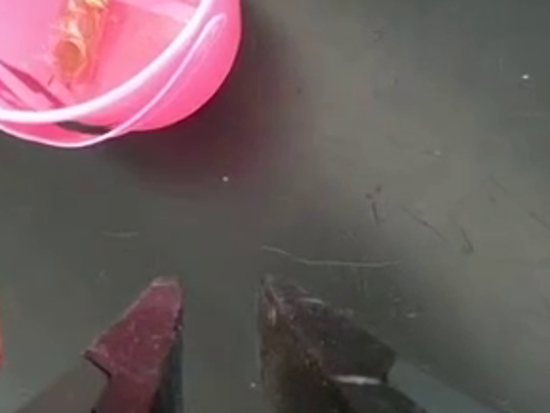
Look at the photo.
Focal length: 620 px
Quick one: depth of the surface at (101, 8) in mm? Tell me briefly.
Around 317 millimetres.
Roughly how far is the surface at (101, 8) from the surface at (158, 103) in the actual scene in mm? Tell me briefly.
Roughly 113 millimetres.
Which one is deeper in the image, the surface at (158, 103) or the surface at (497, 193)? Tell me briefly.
The farther one is the surface at (497, 193).
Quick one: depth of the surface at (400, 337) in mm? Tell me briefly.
Roughly 305 millimetres.
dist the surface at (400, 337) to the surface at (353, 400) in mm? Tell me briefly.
It comes to 242 millimetres.
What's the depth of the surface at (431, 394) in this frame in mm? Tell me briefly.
The surface at (431, 394) sits about 69 millimetres away.
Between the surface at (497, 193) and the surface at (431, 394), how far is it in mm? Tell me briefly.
~251 millimetres
